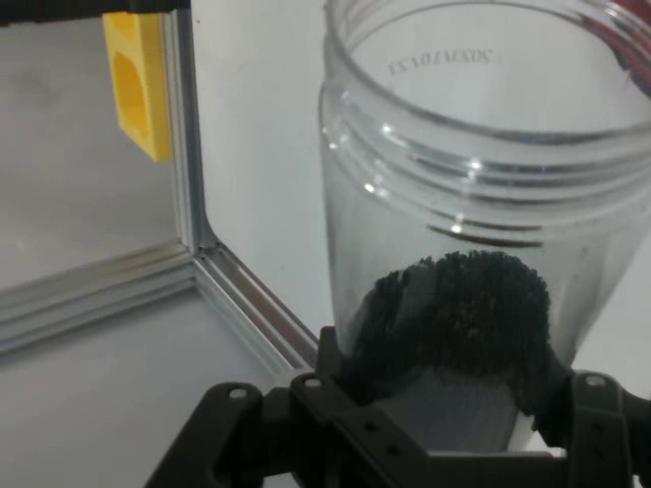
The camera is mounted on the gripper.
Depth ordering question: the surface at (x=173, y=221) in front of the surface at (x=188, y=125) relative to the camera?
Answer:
Nope
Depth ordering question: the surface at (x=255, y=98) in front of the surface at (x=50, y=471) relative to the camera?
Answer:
Yep
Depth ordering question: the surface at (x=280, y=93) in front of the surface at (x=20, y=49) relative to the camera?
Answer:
Yep
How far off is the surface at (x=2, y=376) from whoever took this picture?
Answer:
That's 78.4 cm.
